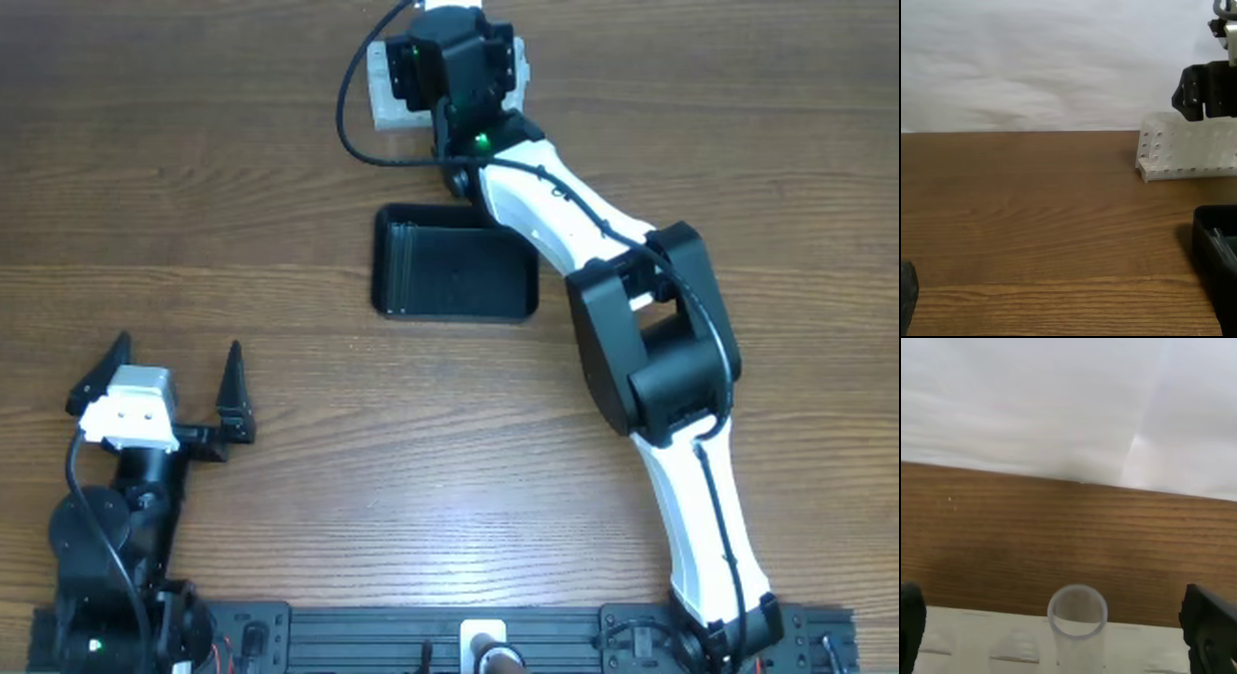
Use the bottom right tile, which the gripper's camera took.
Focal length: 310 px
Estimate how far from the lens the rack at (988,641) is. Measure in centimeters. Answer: 19.6 centimeters
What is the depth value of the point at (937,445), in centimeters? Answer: 27.2 centimeters
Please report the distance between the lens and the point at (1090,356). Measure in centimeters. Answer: 19.3 centimeters
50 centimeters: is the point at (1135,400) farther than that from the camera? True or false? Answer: false
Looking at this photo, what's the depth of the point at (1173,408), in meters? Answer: 0.217 meters
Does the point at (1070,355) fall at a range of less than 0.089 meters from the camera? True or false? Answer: false
